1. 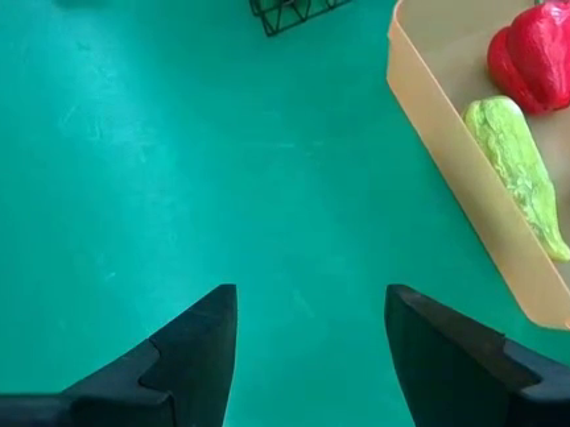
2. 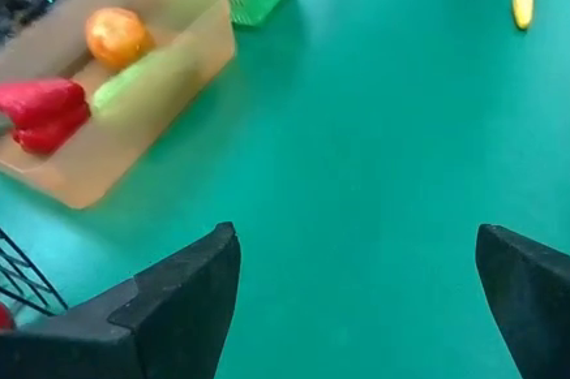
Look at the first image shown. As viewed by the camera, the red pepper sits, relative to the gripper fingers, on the right.
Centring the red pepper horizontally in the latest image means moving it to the right.
